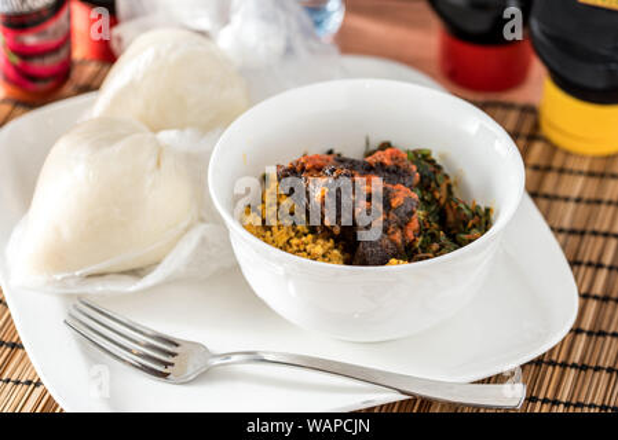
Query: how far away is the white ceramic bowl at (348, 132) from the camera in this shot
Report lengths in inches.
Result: 22.8 inches
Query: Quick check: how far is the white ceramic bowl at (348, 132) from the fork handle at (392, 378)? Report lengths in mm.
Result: 131 millimetres
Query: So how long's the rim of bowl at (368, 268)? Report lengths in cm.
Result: 13.1 centimetres
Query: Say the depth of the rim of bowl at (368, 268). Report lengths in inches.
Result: 18.9 inches
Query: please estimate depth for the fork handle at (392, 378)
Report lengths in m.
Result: 0.504 metres
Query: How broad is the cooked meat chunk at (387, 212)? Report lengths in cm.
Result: 4.5 centimetres
